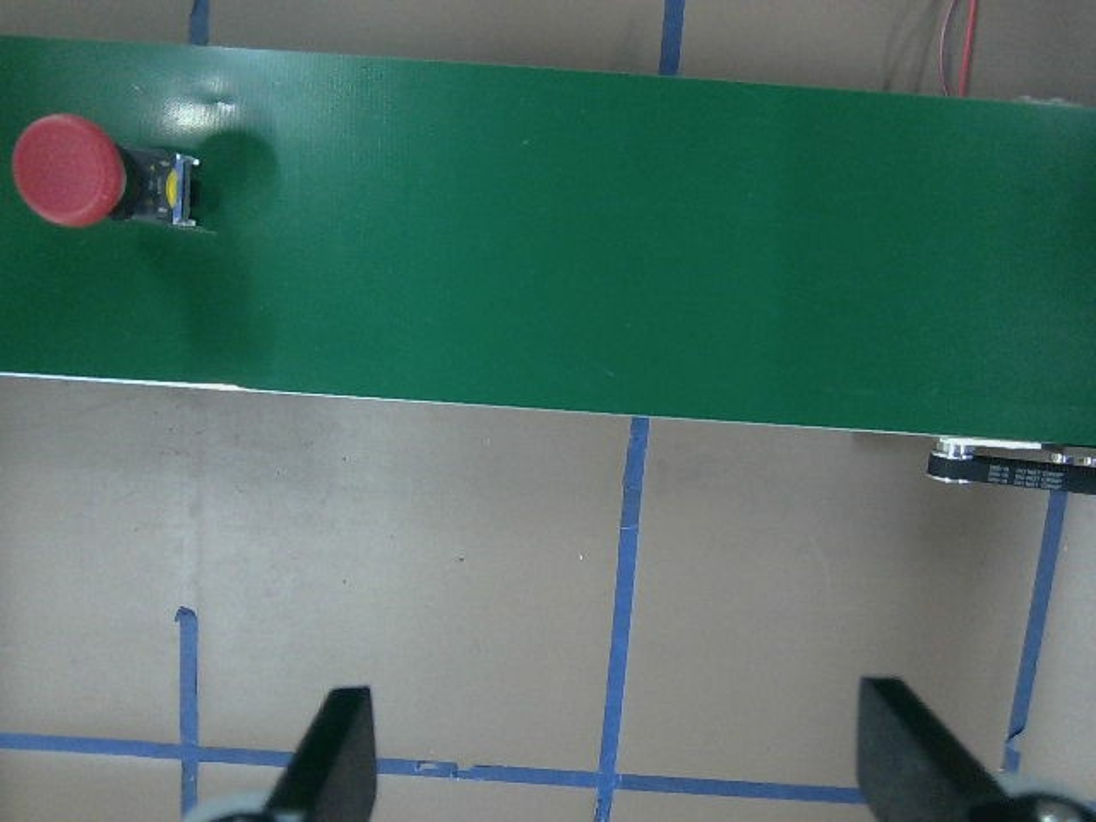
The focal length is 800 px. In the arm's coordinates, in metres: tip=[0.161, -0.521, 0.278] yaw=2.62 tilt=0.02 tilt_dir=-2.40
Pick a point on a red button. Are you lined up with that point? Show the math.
Red button: at (65, 168)
Spot straight below the gripper: (574, 478)
Offset right in the picture ~ -0.185 m
Offset up in the picture ~ 0.138 m
Picture right, in the arm's axes = (cos(yaw), sin(yaw)) = (cos(2.62), sin(2.62)) = (-0.867, 0.498)
Picture up, in the arm's axes = (-sin(yaw), cos(yaw)) = (-0.498, -0.867)
Move = offset right * picture right + offset up * picture up = -0.185 * (-0.867, 0.498) + 0.138 * (-0.498, -0.867) = (0.092, -0.212) m
Goal = tip + move = (0.161, -0.521) + (0.092, -0.212) = (0.253, -0.733) m
Distance to move = sqrt(0.092**2 + (-0.212)**2) = 0.231 m
Lined up (within 0.02 m)? 0.231 >= 0.02, so no
